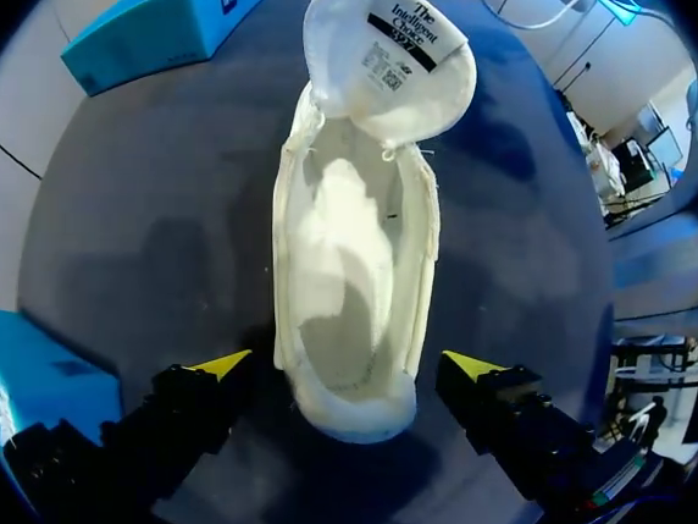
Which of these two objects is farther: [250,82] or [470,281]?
[250,82]

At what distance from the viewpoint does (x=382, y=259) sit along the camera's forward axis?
193mm

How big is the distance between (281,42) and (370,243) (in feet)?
1.065

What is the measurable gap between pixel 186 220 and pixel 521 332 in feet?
1.106

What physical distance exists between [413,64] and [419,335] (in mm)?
120

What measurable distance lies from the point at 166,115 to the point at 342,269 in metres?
0.283

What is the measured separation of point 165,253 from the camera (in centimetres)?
18.8

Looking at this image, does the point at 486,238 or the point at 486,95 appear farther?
the point at 486,95

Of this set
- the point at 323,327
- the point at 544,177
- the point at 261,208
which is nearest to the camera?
the point at 323,327

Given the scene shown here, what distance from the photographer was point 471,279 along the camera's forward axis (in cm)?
21.4

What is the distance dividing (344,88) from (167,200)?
0.192 metres

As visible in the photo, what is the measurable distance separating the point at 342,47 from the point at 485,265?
0.692 feet

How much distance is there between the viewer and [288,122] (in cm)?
22.7

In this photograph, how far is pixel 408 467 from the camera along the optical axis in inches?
6.87

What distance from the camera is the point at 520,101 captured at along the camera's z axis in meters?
0.290

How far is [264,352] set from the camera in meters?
0.184

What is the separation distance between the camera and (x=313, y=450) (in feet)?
0.561

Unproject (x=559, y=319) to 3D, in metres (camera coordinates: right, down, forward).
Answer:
(0.242, 0.067, 0.219)

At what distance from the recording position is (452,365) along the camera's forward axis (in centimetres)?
8.9

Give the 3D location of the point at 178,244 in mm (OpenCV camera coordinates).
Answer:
(-149, -14, 191)

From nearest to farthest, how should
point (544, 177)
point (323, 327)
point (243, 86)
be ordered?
point (323, 327)
point (243, 86)
point (544, 177)

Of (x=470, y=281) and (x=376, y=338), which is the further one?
(x=470, y=281)

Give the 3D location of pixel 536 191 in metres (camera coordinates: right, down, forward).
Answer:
(0.231, -0.086, 0.249)
